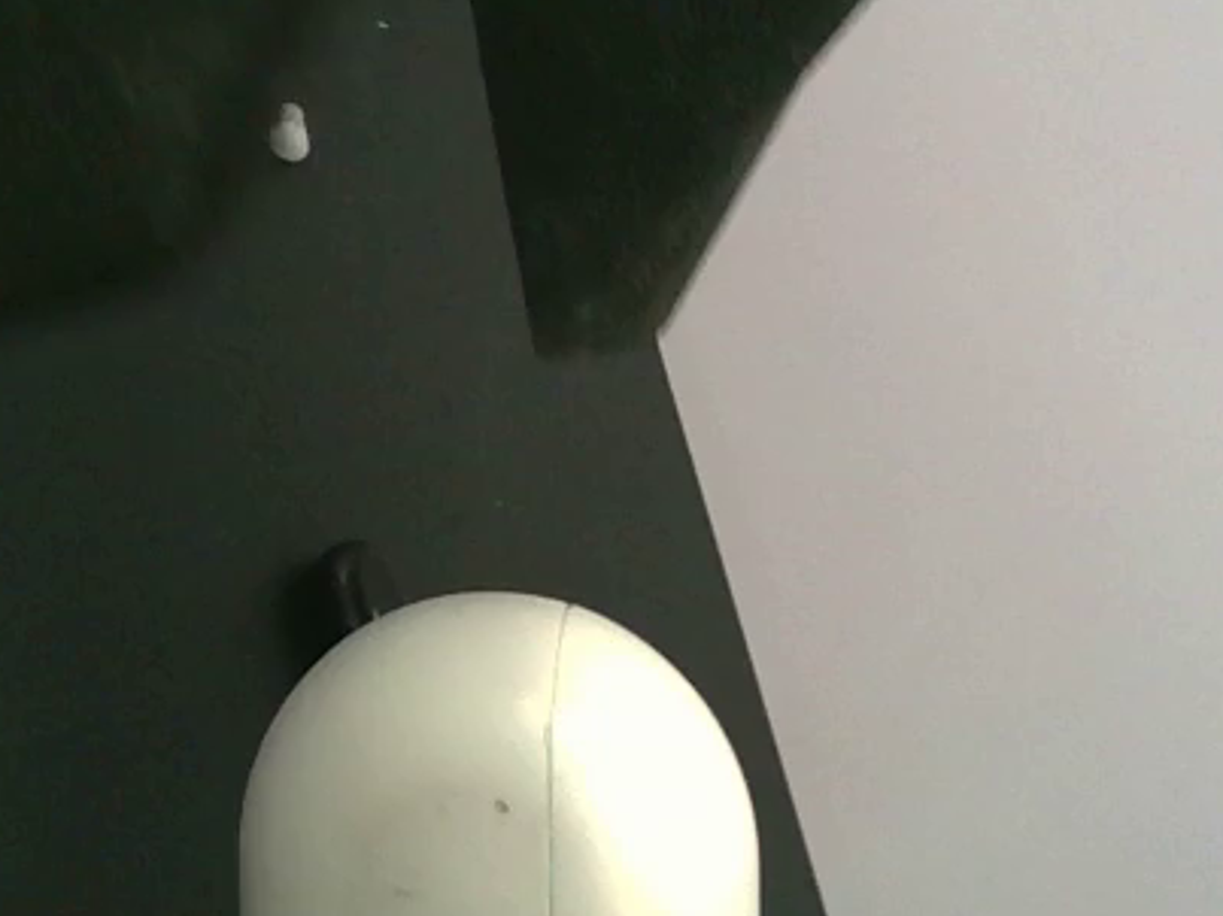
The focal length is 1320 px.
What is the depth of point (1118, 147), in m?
0.645
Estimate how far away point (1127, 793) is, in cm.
60.4
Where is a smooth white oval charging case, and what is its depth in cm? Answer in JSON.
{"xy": [502, 862], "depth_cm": 9.2}
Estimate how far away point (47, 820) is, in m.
0.378
